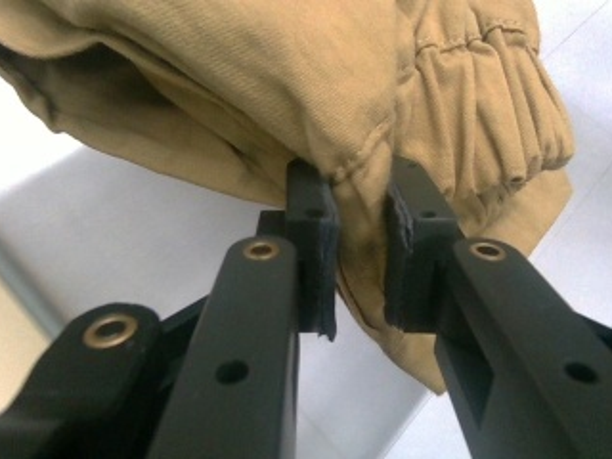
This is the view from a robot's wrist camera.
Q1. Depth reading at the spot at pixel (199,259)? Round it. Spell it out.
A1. nine inches

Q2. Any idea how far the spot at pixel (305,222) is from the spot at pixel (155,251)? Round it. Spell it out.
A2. six inches

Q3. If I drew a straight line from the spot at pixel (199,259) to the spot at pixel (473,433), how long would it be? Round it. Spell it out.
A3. seven inches

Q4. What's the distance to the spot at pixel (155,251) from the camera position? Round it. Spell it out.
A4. nine inches

